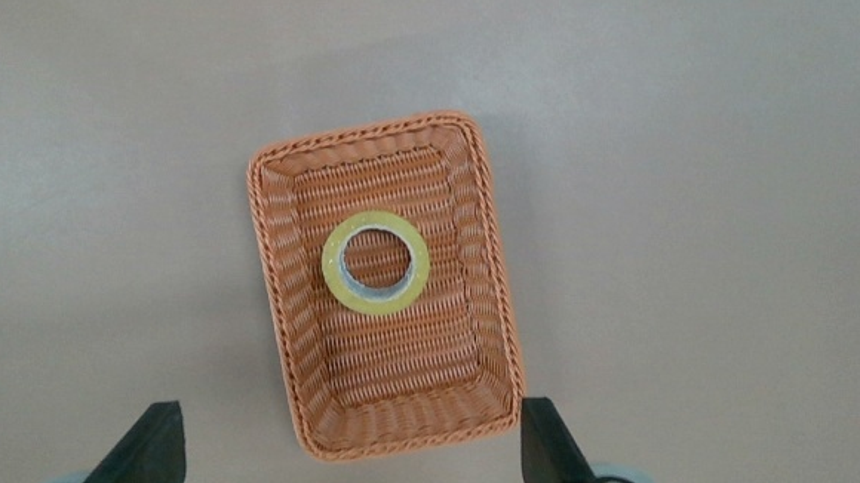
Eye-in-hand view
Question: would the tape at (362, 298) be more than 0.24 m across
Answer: No

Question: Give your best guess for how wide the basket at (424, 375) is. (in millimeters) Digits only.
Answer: 246

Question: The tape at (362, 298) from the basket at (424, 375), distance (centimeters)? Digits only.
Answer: 12.6

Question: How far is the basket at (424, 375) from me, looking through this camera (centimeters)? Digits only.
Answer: 65.8

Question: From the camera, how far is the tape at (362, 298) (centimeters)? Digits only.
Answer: 61.5

